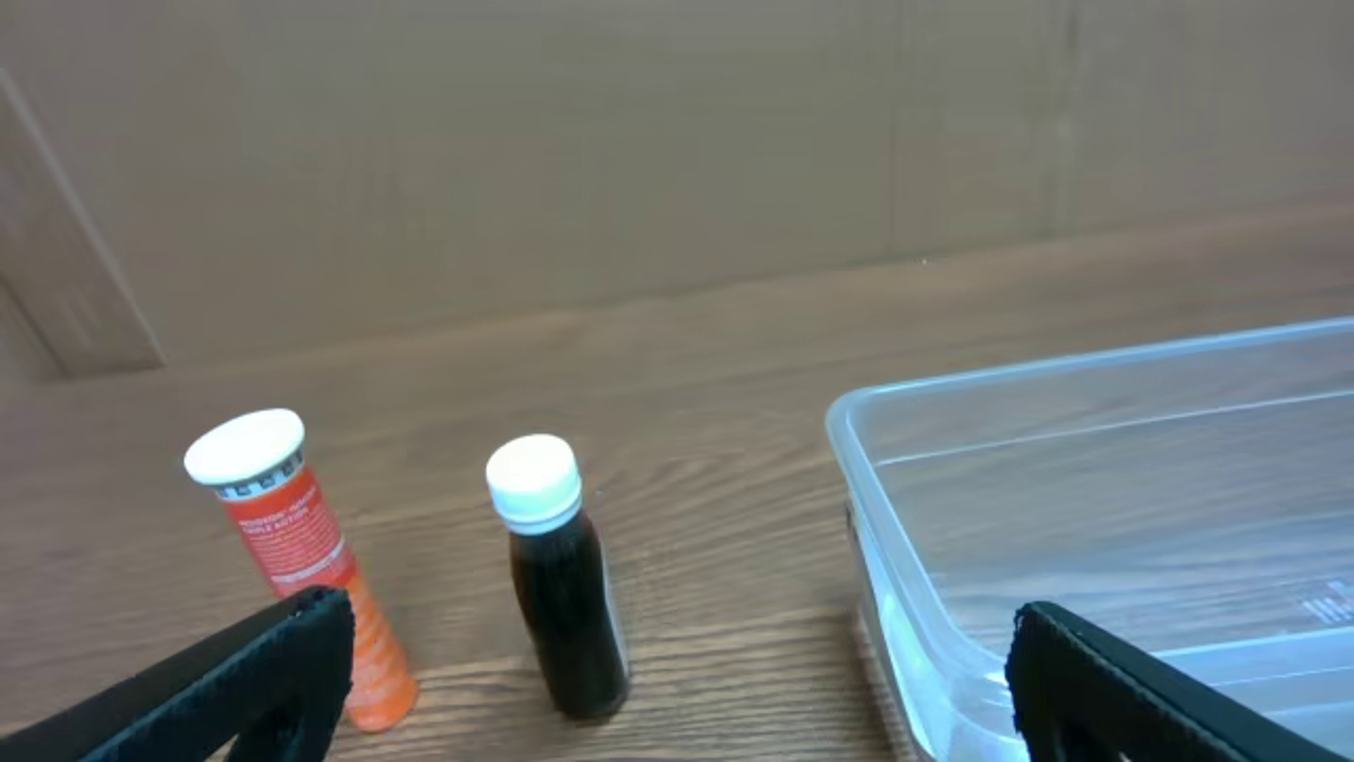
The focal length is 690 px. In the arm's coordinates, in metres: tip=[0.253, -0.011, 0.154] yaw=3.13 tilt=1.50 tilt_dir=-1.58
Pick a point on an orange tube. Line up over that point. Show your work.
Orange tube: at (286, 538)
Going straight down, the gripper lands: below the image
Offset right in the image ≈ -0.134 m
Offset up in the image ≈ 0.099 m
Image right, in the arm's axes = (cos(yaw), sin(yaw)) = (cos(3.13), sin(3.13)) = (-1.000, 0.012)
Image up, in the arm's axes = (-sin(yaw), cos(yaw)) = (-0.012, -1.000)
Move = offset right × image right + offset up × image up = -0.134 × (-1.000, 0.012) + 0.099 × (-0.012, -1.000) = (0.133, -0.101) m
New position = tip + move = (0.253, -0.011) + (0.133, -0.101) = (0.386, -0.112) m
Length of the move = √(0.133² + (-0.101)²) = 0.167 m
Lined up before moving (within 0.02 m)? 0.167 ≥ 0.02, so no
